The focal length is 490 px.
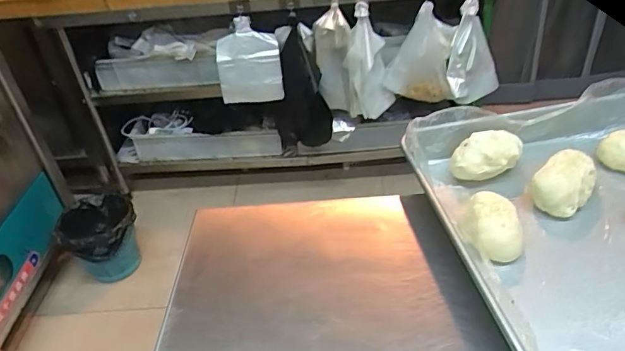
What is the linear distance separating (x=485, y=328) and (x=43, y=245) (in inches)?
59.68

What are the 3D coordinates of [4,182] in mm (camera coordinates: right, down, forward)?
(-944, 20, 1499)

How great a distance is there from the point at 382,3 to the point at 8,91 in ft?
4.090

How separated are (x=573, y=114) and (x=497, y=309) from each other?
1.093ft

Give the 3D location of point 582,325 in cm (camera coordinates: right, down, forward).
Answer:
(24.3, 13.5, 44.1)

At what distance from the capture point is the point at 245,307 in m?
0.496

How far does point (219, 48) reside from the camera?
166.1 cm

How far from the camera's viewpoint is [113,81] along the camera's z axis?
71.39 inches

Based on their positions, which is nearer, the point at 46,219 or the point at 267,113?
the point at 46,219

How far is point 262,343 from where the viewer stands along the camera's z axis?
458mm

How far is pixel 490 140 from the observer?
23.26 inches

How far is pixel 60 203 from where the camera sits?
1.705m

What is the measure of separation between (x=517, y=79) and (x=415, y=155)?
1681mm

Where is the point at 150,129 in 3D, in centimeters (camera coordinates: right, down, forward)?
(-65.1, -18.4, 196.4)

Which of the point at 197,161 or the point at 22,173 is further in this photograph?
the point at 197,161

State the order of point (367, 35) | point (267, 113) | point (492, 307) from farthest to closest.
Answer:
point (267, 113)
point (367, 35)
point (492, 307)

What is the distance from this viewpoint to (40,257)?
1566 millimetres

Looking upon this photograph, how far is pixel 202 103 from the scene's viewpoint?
1805 millimetres

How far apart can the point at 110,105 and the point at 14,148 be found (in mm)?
413

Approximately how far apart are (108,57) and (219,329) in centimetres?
154.0

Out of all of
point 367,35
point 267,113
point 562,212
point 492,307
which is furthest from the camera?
point 267,113

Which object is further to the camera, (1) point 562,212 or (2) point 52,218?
(2) point 52,218

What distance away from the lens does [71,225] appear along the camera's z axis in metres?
1.693
